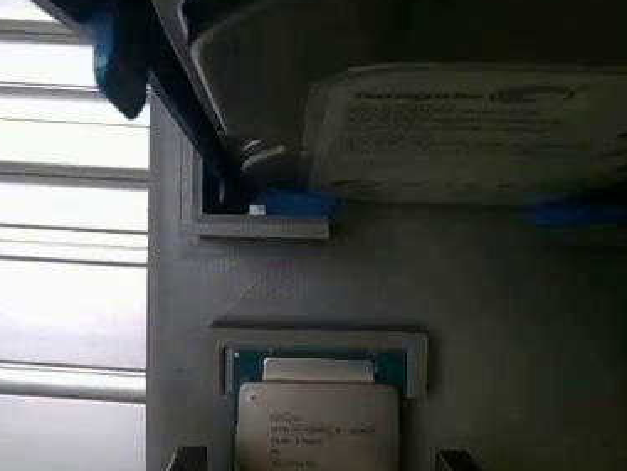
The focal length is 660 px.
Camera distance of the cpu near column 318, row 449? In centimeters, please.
16.7 centimeters
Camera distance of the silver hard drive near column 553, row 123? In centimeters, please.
8.2 centimeters
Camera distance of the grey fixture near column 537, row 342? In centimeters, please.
18.3 centimeters
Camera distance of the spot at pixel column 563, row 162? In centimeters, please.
11.0 centimeters
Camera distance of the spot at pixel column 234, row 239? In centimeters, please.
18.0 centimeters
